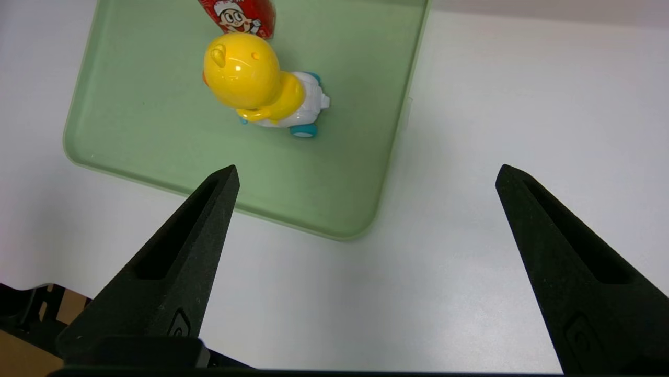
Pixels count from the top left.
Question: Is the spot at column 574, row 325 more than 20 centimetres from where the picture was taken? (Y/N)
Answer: N

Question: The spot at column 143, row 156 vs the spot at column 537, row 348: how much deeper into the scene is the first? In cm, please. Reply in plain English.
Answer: Something like 10.9 centimetres.

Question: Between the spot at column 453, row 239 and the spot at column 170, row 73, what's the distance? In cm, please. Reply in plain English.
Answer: 34.6 centimetres

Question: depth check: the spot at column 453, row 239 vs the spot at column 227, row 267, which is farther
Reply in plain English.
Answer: That would be the spot at column 227, row 267.

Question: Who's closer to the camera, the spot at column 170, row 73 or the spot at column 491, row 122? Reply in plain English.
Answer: The spot at column 491, row 122 sits closer.

